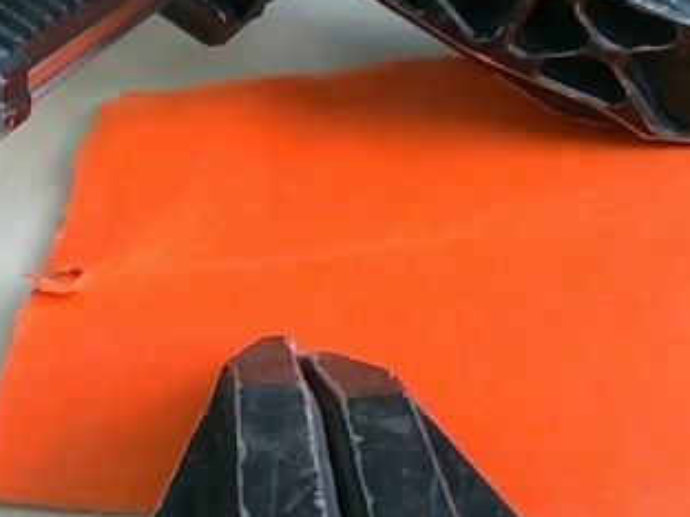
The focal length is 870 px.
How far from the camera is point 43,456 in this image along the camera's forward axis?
4.04 inches

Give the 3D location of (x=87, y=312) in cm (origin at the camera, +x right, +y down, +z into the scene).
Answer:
(-3.5, 0.7, 11.4)

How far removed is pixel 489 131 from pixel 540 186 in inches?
0.51

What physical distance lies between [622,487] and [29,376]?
0.238 ft

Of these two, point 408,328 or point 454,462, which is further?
point 408,328

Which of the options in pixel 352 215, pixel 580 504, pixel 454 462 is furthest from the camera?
pixel 352 215

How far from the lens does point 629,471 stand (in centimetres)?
9.7

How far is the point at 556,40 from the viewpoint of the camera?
0.108 meters

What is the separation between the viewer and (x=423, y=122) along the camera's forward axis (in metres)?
0.131

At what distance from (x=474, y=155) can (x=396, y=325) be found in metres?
0.029

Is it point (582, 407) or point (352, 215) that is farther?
point (352, 215)

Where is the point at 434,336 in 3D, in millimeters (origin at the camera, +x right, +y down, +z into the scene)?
(11, 10, 111)

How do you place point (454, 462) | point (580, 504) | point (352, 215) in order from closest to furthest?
point (454, 462) < point (580, 504) < point (352, 215)

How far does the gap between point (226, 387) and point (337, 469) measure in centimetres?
1.2

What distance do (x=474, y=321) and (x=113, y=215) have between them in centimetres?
5.4

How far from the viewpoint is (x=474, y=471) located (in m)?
0.072

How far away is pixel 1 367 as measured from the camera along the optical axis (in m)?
0.114

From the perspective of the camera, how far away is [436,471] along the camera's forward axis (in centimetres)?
7.0

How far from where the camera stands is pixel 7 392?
0.358 ft

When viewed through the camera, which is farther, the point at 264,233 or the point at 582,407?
the point at 264,233

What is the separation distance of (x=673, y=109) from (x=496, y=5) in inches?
1.04

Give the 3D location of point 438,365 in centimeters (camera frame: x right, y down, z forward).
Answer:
(1.1, 1.3, 10.8)

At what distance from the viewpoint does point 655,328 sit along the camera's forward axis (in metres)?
0.106
